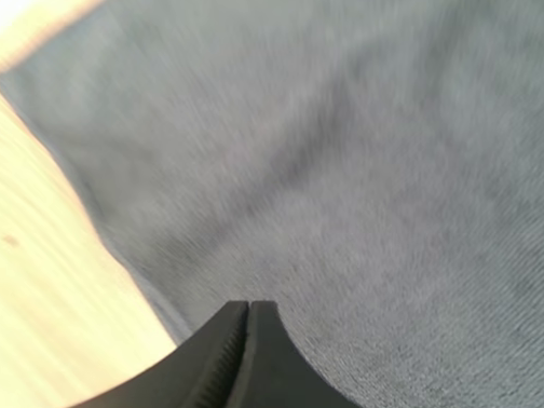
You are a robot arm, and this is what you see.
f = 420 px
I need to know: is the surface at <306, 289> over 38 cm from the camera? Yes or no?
no
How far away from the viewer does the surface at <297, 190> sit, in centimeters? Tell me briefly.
The surface at <297, 190> is at a depth of 18.7 cm.
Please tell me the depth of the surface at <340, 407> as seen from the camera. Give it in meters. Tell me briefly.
The surface at <340, 407> has a depth from the camera of 0.062 m.
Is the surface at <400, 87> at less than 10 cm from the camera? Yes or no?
no
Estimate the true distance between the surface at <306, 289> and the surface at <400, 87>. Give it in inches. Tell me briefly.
Going straight from the surface at <306, 289> to the surface at <400, 87> covers 4.1 in.
